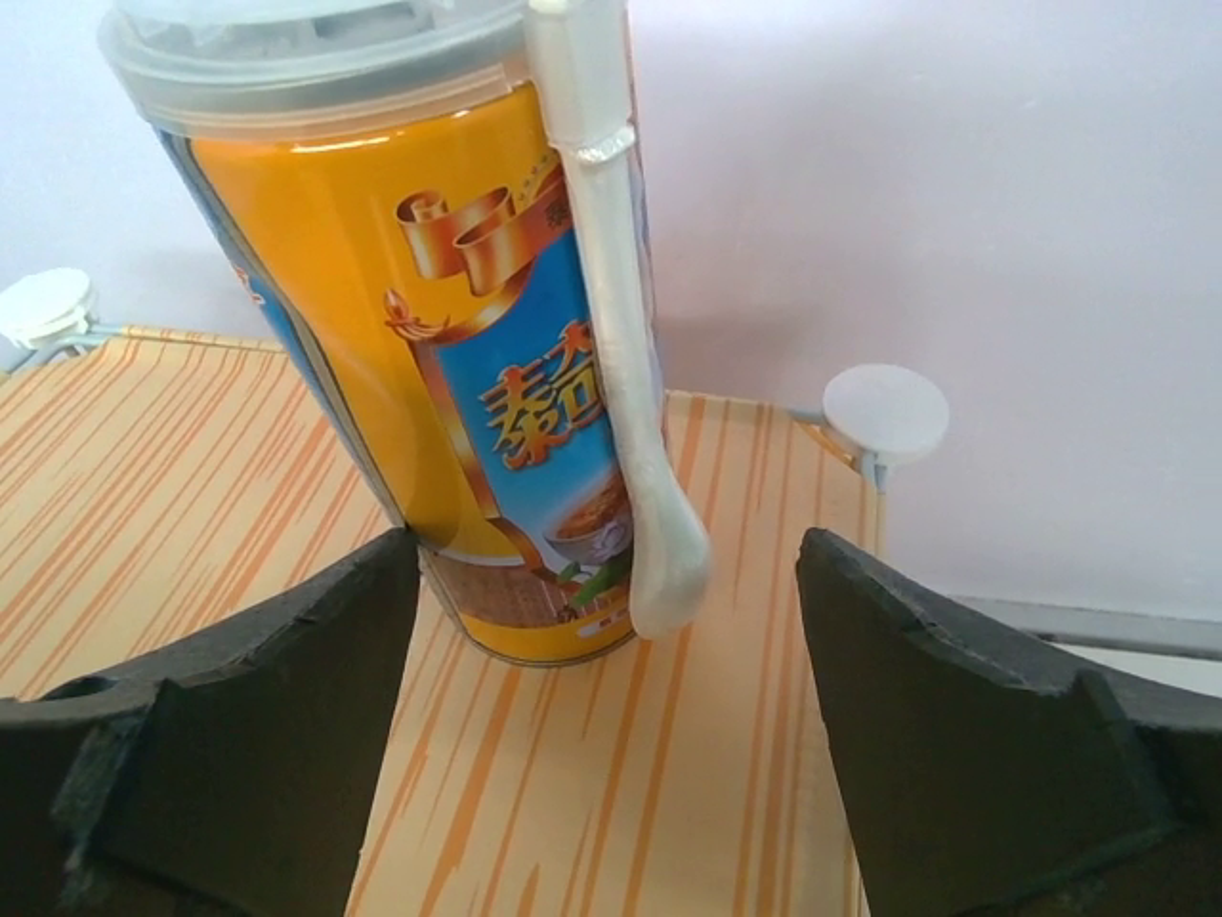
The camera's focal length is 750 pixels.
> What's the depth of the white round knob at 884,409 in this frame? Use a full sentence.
The camera sees the white round knob at 884,409 at a depth of 21.7 cm.
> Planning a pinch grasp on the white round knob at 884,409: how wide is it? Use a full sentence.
The real width of the white round knob at 884,409 is roughly 3.5 cm.
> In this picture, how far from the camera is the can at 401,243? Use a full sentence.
The can at 401,243 lies at roughly 8.9 cm from the camera.
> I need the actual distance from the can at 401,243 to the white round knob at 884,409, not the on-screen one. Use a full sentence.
The distance of the can at 401,243 from the white round knob at 884,409 is about 16.5 cm.
